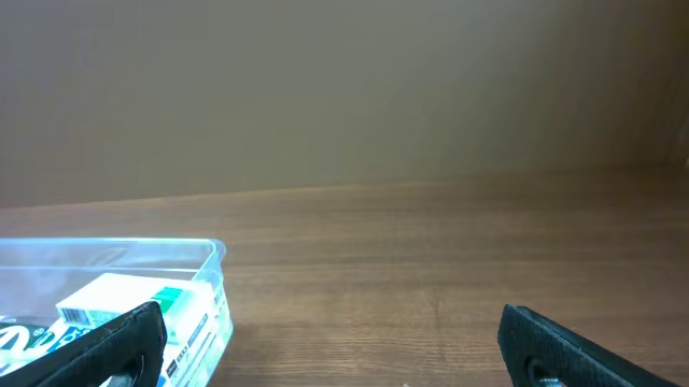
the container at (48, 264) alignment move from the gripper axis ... 288 mm to the left, then 135 mm down
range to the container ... 339 mm
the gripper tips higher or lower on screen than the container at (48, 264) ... lower
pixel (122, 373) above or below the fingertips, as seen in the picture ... below
